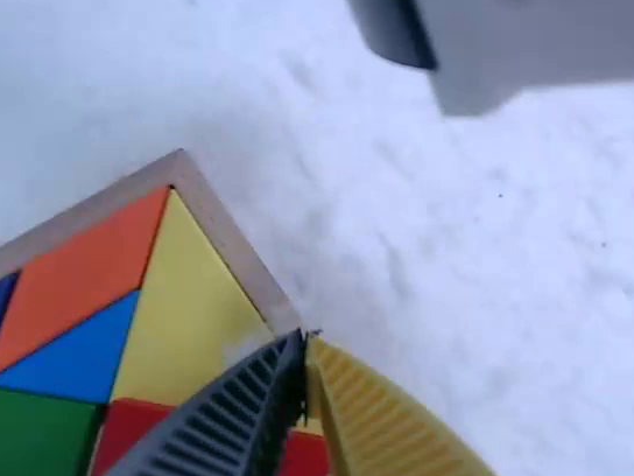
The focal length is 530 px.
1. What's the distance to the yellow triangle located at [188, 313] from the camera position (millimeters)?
162 mm.
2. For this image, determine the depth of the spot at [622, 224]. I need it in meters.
0.18 m.
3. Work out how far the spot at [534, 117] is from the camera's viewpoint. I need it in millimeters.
184 mm.
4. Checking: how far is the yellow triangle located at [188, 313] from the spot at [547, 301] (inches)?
4 in.
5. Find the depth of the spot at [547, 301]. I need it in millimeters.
170 mm.
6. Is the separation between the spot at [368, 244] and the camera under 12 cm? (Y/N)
N.
